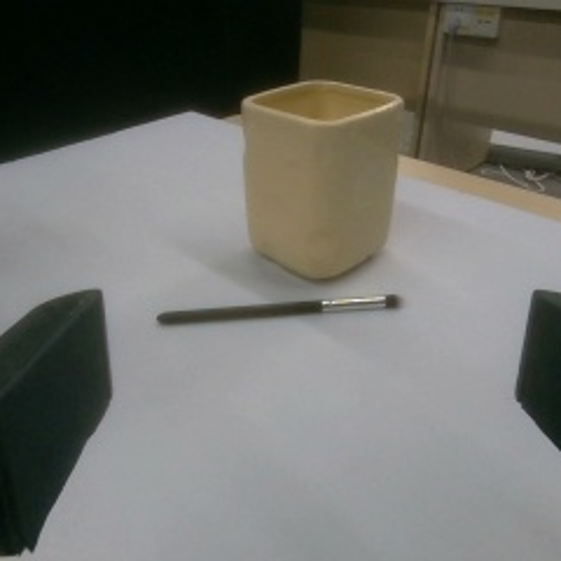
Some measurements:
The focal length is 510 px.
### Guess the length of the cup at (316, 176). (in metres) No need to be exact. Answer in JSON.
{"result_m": 0.14}

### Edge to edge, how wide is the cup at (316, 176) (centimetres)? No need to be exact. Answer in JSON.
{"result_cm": 10}

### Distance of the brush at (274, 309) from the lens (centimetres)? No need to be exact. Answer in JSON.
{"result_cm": 32}

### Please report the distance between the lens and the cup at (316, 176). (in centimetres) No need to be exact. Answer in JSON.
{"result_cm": 30}

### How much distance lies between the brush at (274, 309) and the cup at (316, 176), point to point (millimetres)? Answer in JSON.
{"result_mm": 86}

